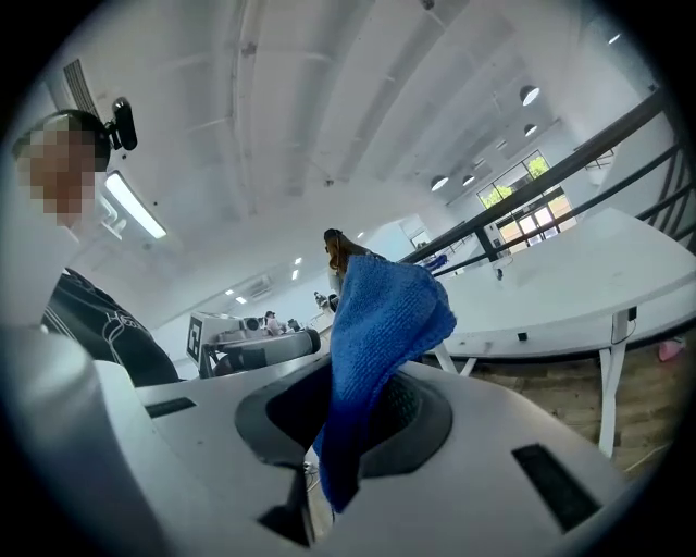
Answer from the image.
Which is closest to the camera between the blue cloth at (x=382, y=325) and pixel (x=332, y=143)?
The blue cloth at (x=382, y=325) is closer to the camera.
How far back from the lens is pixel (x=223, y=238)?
Close to 2.9 meters.
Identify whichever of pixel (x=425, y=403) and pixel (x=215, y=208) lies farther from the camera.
Pixel (x=215, y=208), it's more distant.
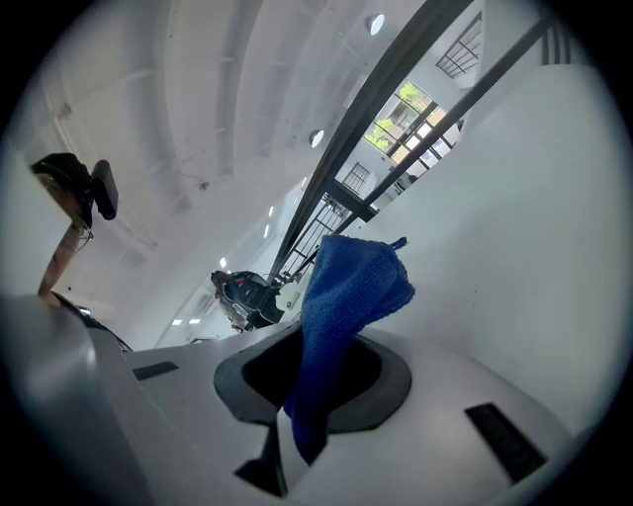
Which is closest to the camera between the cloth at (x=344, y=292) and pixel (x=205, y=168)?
The cloth at (x=344, y=292) is closer to the camera.
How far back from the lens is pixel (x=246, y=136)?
Close to 2.8 meters.
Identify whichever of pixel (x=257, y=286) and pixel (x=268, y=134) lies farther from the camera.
Pixel (x=268, y=134), it's more distant.
